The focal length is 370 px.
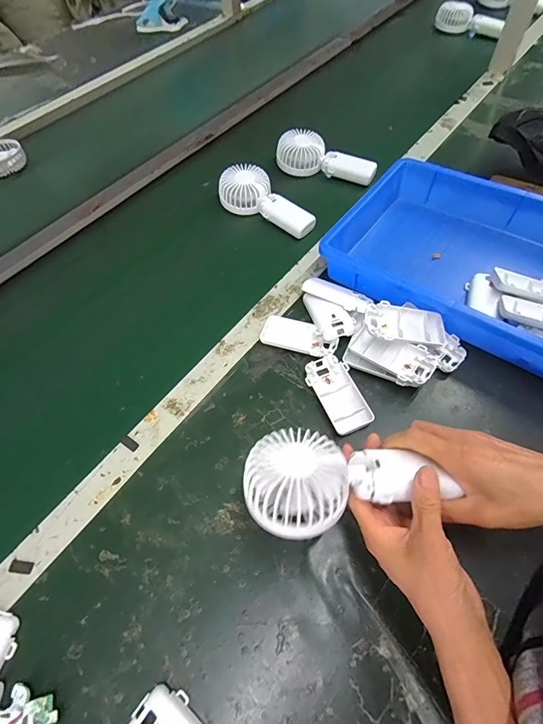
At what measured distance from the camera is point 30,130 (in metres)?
0.804

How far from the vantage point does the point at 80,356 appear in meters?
0.657

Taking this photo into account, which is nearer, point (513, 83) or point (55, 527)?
point (55, 527)

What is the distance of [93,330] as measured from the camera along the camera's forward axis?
663mm

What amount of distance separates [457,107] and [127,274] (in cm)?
77.1

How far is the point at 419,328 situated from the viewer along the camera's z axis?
17.30 inches

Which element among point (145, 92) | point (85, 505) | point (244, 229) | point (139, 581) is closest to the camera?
point (139, 581)

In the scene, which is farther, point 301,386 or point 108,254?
point 108,254

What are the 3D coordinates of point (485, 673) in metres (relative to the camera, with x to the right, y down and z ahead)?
(0.142, 0.207, 0.245)

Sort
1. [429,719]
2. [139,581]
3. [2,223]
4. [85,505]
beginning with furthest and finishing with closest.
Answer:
[2,223] → [85,505] → [139,581] → [429,719]

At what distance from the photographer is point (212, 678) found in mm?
304

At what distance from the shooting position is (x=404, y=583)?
0.275 meters

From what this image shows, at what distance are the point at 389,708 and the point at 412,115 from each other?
5.579ft

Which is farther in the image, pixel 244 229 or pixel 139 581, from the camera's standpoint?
pixel 244 229

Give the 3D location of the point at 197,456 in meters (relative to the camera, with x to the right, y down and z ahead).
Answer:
(-0.081, 0.104, 0.404)

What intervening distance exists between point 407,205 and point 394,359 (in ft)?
1.057

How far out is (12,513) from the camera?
532 millimetres

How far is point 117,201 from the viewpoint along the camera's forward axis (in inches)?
26.87

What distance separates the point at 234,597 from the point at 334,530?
0.109m

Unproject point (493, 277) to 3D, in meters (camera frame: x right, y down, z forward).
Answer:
(0.290, -0.110, 0.481)

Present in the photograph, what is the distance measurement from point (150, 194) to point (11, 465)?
52.8cm

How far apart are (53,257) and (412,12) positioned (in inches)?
50.39

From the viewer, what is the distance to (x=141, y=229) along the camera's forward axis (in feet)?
2.202
